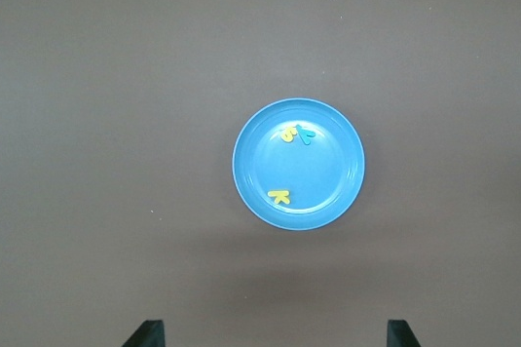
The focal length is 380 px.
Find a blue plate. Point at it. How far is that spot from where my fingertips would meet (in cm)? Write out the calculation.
Where the fingertips would meet: at (277, 328), depth ≈ 16.4 cm
Blue plate: at (299, 157), depth ≈ 58.1 cm
Forward = object depth - fingertip depth = 58.1 - 16.4 = 41.7 cm
Right of the fingertips ≈ 0.8 cm
Down from the fingertips ≈ -10.5 cm
Total distance = √(forward² + right² + down²) = √(41.7² + 0.8² + (-10.5)²) = 43.0 cm
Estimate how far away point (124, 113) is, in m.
0.574
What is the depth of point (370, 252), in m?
0.603
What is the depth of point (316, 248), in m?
0.601
